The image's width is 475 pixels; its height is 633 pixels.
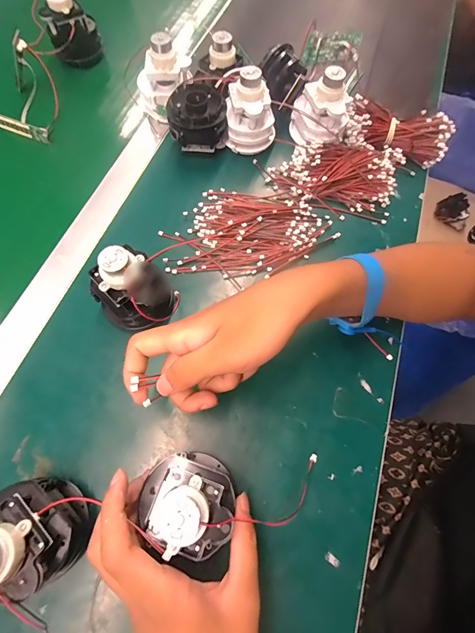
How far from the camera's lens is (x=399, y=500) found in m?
0.371

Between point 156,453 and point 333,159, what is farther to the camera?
point 333,159

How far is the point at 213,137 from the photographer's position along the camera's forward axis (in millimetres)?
390

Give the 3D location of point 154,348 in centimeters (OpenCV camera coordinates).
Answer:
(-5.9, 2.2, 22.3)

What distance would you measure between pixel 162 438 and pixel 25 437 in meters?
0.119

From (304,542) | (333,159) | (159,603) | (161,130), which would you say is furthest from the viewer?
(161,130)

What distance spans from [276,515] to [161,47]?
1.677 feet

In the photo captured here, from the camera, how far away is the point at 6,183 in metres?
0.922

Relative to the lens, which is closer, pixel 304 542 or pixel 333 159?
pixel 304 542

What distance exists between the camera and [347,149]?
0.394 m

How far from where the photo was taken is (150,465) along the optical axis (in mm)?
272

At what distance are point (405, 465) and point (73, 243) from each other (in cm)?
47.0

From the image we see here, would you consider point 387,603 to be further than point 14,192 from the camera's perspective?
No

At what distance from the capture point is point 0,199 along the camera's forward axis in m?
0.916

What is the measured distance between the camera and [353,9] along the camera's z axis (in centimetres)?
59.1

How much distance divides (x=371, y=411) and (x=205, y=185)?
13.41 inches

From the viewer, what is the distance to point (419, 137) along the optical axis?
39.7cm

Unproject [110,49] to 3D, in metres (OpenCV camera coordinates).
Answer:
(-0.473, -0.998, 1.176)

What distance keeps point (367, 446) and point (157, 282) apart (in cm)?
25.1

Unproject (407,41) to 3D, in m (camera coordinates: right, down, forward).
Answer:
(0.282, -0.457, 0.523)

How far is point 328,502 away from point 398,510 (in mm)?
163

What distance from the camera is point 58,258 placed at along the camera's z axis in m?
0.346

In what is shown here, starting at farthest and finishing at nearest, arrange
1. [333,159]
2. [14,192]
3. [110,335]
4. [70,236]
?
1. [14,192]
2. [333,159]
3. [70,236]
4. [110,335]
